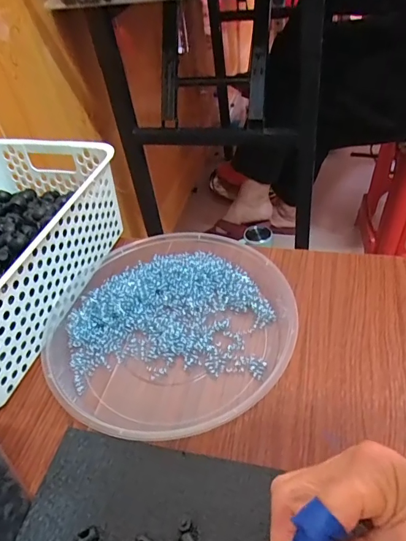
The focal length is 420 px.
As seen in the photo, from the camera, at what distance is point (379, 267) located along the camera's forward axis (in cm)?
45.4

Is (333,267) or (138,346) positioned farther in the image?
(333,267)

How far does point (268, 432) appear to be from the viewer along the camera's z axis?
34.3 cm

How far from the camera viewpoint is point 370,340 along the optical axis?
1.294ft

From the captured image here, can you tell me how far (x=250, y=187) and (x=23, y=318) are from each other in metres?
0.848

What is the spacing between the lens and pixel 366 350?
1.269 ft

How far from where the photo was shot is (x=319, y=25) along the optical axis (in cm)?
60.7

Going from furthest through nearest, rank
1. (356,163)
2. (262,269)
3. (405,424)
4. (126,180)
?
(356,163)
(126,180)
(262,269)
(405,424)

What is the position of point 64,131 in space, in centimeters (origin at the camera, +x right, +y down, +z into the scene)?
(-24.8, -24.8, 75.1)

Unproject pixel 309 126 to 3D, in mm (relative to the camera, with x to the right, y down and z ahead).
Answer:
(184, -249, 726)

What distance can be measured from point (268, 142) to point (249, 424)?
1.867 ft

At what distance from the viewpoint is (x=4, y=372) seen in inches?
14.73

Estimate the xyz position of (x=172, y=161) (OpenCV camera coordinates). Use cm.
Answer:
(-12.1, -43.7, 167.9)

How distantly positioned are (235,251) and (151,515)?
0.861 ft

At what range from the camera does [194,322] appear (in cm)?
42.1

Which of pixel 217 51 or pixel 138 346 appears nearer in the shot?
pixel 138 346

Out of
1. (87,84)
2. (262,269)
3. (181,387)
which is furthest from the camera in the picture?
(87,84)

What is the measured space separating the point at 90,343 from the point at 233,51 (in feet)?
6.672

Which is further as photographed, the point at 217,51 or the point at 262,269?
the point at 217,51

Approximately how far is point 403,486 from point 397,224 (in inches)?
34.48

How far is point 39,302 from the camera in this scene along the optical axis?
1.319ft

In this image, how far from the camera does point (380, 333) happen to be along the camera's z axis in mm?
398

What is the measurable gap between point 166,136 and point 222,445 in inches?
24.45
